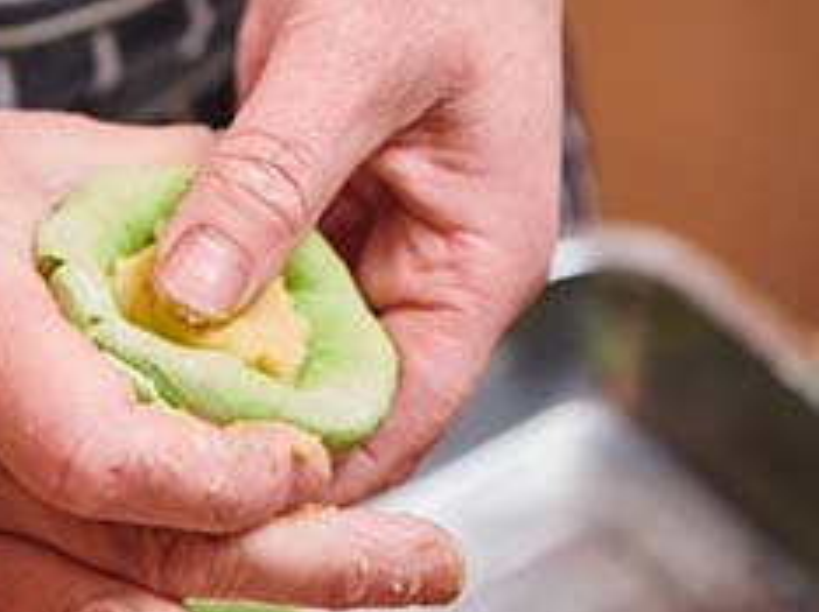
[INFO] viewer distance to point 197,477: 66.2 cm.
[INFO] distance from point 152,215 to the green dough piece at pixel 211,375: 4.3 cm.
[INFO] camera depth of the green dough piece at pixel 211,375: 68.2 cm.
